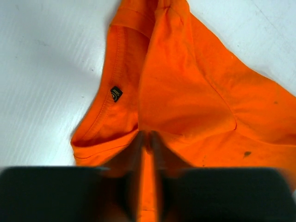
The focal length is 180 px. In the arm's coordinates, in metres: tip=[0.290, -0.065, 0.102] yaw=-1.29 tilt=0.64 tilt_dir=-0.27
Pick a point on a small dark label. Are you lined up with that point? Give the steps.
Small dark label: at (116, 94)
Going straight down, the gripper lands at: (122, 104)
Error right in the picture ≈ -0.008 m
Error up in the picture ≈ 0.016 m
Picture right, in the arm's axes = (cos(yaw), sin(yaw)) = (cos(-1.29), sin(-1.29)) = (0.277, -0.961)
Picture up, in the arm's axes = (-sin(yaw), cos(yaw)) = (0.961, 0.277)
Move = error right × picture right + error up × picture up = -0.008 × (0.277, -0.961) + 0.016 × (0.961, 0.277) = (0.013, 0.012) m
Target = tip + move = (0.290, -0.065) + (0.013, 0.012) = (0.303, -0.053) m
Length of the move = √(0.013² + 0.012²) = 0.018 m
Lined up (within 0.02 m)? 0.018 < 0.02, so yes
